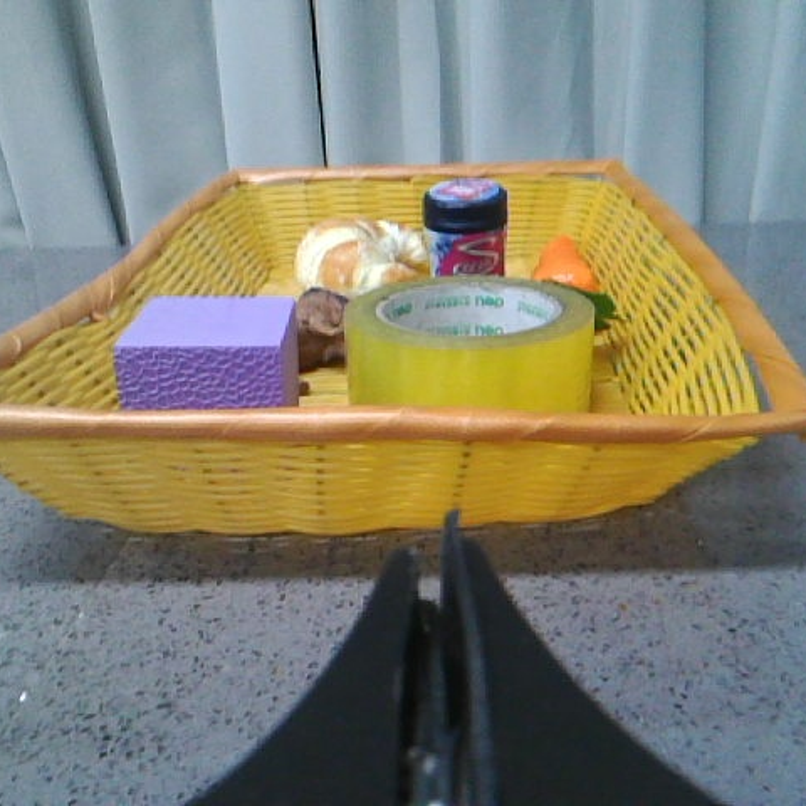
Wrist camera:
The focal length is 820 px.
Someone told to hand over the left one of the purple sponge block located at (193, 351) and the tape located at (496, 343), as seen in this photo, gives the purple sponge block located at (193, 351). Was that wrong?
A) yes
B) no
B) no
If the picture were gradually cropped from its right side, which of the purple sponge block located at (193, 351) or the tape located at (496, 343) would survive longer?
A) the tape
B) the purple sponge block
B) the purple sponge block
